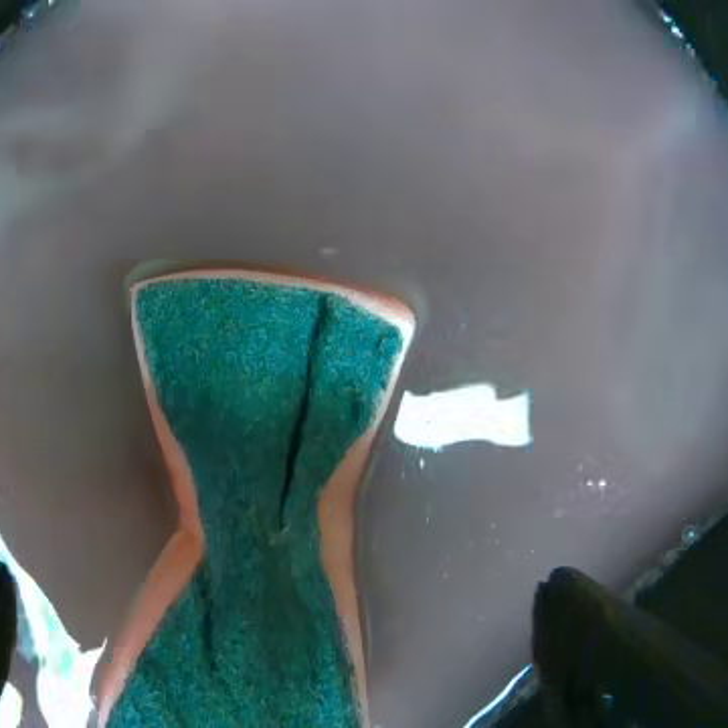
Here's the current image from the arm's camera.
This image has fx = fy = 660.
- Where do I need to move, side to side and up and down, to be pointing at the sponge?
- left by 1 mm, up by 26 mm
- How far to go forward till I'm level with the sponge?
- 31 mm
